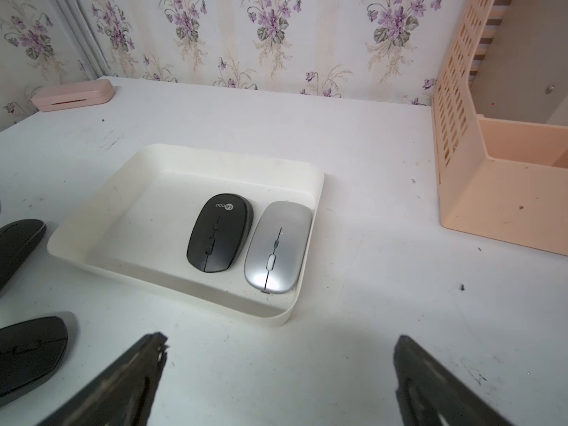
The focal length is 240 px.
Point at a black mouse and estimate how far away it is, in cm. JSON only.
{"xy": [219, 233], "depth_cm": 25.9}
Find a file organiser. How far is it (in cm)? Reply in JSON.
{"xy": [463, 185], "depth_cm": 23.2}
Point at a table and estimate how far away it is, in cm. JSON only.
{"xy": [370, 295], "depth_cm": 22.8}
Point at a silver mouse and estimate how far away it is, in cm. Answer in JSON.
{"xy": [278, 247], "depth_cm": 24.7}
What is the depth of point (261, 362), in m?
0.199
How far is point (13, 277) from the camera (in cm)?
27.2
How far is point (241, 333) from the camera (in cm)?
21.5
